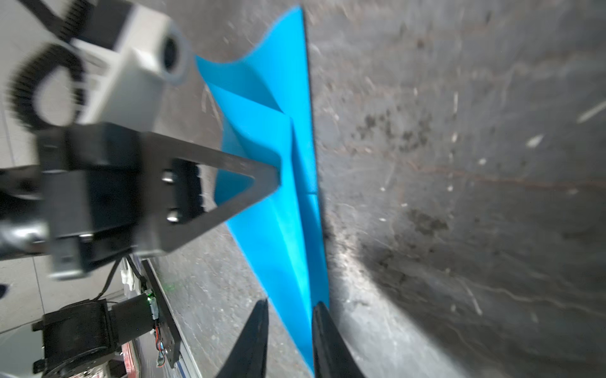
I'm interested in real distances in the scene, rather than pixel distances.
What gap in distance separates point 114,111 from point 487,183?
0.605 ft

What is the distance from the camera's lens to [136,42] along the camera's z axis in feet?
0.400

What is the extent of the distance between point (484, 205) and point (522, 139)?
2.2 centimetres

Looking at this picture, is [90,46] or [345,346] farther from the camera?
[90,46]

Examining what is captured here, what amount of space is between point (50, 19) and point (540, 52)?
0.224 metres

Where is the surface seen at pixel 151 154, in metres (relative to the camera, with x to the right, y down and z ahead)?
(-0.077, -0.018, 0.117)

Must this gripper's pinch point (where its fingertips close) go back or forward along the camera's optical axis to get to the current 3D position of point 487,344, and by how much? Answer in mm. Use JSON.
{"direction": "back", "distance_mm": 18}

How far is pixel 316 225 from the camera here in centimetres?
12.2

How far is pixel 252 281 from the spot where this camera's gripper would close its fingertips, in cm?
9.2

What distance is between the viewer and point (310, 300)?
12.0cm

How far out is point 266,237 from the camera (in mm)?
148

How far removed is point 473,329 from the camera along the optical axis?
0.079 meters

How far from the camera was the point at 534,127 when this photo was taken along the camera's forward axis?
0.065m

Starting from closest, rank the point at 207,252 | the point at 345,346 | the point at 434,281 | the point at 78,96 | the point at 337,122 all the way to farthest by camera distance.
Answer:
1. the point at 345,346
2. the point at 434,281
3. the point at 337,122
4. the point at 78,96
5. the point at 207,252

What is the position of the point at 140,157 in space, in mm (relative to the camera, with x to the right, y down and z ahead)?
(-82, -17, 117)

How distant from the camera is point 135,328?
1.158 feet

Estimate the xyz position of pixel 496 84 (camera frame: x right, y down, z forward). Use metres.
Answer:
(0.067, -0.032, 0.069)

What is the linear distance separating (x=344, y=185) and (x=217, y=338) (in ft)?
0.752

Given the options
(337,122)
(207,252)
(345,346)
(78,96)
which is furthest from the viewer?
(207,252)

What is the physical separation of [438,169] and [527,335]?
57mm

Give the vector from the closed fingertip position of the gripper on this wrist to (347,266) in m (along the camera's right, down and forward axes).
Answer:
(0.032, -0.011, 0.020)

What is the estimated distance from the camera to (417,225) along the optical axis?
3.51 inches

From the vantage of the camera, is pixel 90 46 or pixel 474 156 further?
pixel 90 46

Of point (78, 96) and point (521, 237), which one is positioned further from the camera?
point (78, 96)

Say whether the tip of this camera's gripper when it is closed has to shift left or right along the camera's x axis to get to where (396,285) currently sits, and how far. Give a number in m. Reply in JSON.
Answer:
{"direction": "right", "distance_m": 0.050}

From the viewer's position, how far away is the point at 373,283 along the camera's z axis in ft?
0.344
